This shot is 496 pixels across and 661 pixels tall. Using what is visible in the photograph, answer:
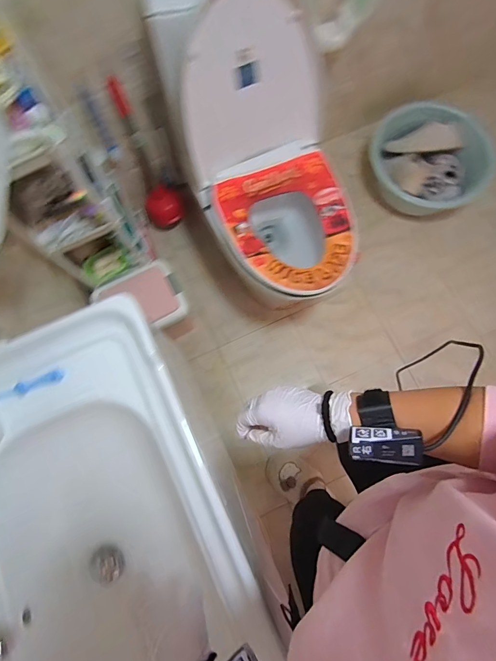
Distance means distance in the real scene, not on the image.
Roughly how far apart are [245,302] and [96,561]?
1.023 meters

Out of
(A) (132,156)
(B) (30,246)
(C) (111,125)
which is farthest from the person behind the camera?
(A) (132,156)

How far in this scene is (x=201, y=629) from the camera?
0.448 metres

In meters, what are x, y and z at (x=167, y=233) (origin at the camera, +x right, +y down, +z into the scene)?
(-0.324, -0.390, 1.515)

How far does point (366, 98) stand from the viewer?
1474 millimetres

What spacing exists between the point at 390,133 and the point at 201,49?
3.140ft

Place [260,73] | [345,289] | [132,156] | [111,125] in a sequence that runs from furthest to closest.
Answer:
[345,289] → [132,156] → [111,125] → [260,73]

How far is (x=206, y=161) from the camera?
1.026 meters

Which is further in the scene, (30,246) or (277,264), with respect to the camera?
(277,264)

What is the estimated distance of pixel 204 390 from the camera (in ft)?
4.581

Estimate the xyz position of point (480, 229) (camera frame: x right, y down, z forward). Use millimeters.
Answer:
(877, -380, 1427)

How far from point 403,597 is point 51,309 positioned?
932mm

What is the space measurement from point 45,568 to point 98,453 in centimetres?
19.5

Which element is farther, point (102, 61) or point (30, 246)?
point (102, 61)

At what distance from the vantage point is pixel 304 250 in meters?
1.268

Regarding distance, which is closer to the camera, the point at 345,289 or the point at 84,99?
the point at 84,99

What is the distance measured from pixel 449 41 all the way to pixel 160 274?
4.169 ft

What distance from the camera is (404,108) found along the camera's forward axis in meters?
1.428

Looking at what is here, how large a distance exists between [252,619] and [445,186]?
1.521m

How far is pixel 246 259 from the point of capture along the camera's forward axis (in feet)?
3.436

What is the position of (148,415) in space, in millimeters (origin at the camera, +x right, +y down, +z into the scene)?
(-168, 144, 624)

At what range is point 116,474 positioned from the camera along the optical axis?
724 millimetres

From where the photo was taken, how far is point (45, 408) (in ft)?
2.189
